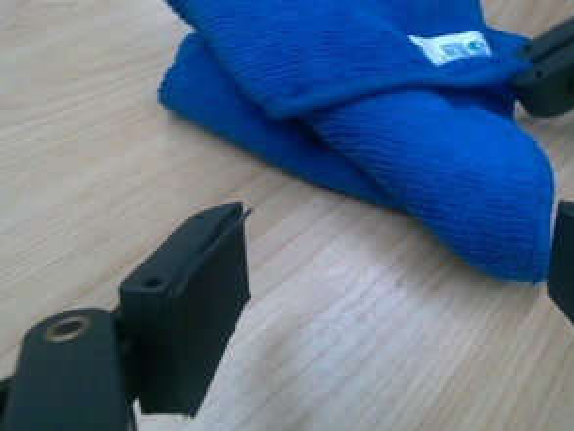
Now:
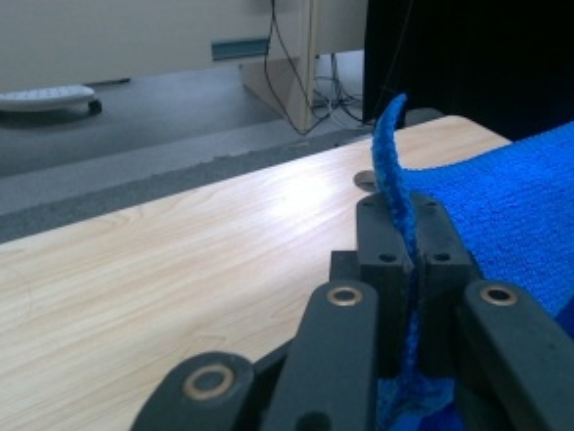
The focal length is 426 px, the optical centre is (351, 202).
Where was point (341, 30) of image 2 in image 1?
out of view
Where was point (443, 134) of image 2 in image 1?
out of view
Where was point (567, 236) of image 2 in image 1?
moved
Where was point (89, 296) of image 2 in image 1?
out of view
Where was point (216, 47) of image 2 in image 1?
out of view
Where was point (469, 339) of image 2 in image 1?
on the gripper
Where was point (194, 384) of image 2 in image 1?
on the gripper
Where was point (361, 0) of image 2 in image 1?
out of view
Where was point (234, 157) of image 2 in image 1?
out of view
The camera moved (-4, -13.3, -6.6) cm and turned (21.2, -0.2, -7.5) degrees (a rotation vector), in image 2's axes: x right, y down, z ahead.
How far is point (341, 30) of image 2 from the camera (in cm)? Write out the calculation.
Same point in image 1: out of view, so can't triangulate
Depth ≈ 167.1 cm
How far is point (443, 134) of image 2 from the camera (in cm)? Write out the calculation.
Same point in image 1: out of view, so can't triangulate
Depth ≈ 61.7 cm
